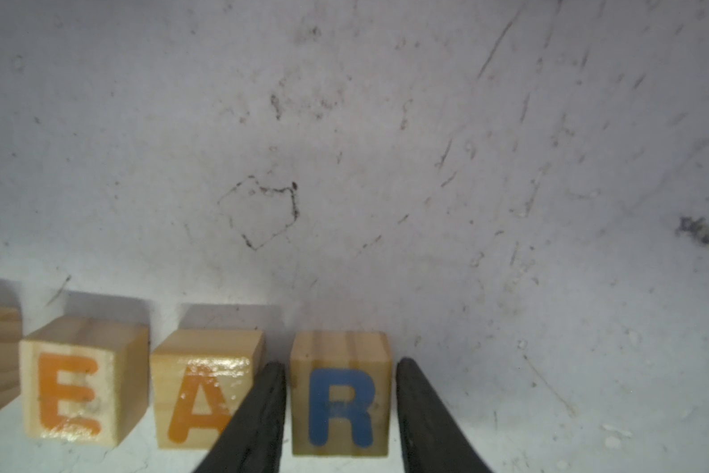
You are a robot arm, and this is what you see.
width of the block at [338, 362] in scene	2.9 cm
